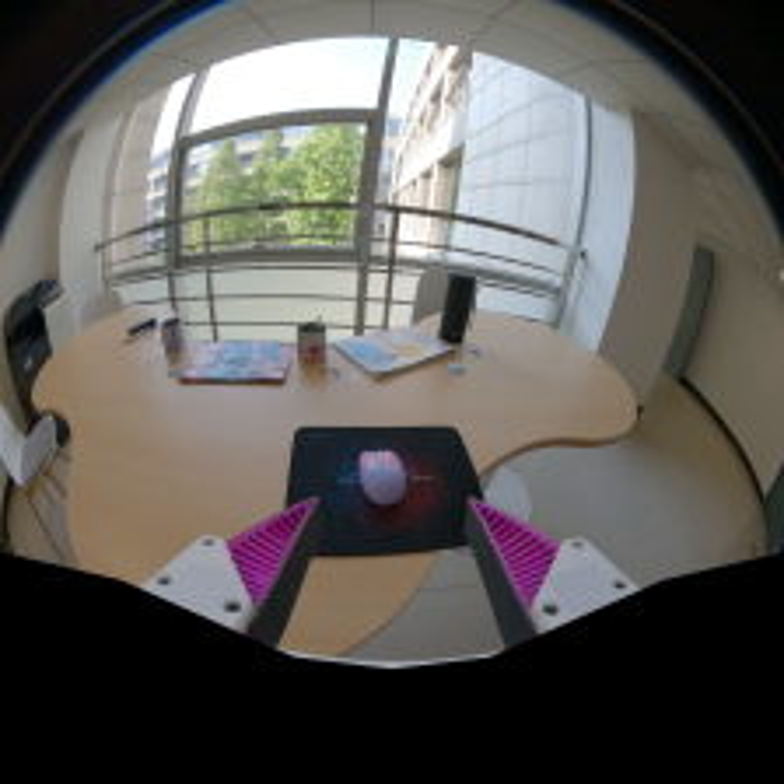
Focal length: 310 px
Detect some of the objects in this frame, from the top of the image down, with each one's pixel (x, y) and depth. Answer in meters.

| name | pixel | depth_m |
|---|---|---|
| white chair | [432, 285] | 1.549 |
| black cylindrical speaker | [460, 292] | 0.832 |
| mug | [309, 337] | 0.685 |
| metal can | [173, 341] | 0.690 |
| colorful magazine | [383, 351] | 0.791 |
| colorful magazine | [246, 358] | 0.708 |
| black mouse pad | [439, 467] | 0.485 |
| white computer mouse | [383, 477] | 0.409 |
| white chair | [505, 491] | 1.374 |

